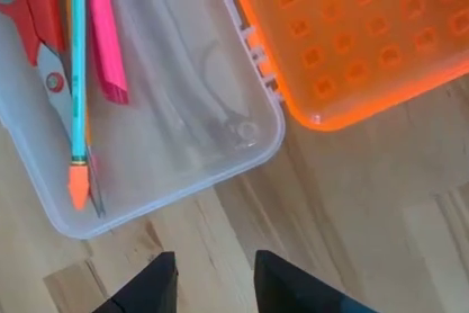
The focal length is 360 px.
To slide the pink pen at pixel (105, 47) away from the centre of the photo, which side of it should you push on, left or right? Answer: right
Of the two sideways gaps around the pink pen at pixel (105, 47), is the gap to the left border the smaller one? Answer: yes
